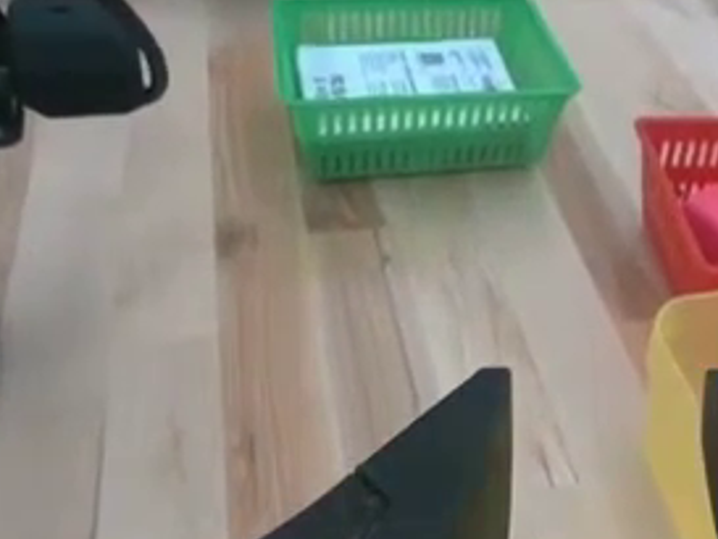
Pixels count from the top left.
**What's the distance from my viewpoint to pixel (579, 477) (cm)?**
roughly 32.9 cm

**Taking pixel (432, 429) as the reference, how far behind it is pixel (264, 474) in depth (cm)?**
roughly 25.3 cm

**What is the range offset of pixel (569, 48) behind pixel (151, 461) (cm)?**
roughly 22.6 cm

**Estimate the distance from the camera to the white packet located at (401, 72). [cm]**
roughly 47.8 cm

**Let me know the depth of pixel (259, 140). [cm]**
roughly 49.2 cm

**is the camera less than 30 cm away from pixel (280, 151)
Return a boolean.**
false

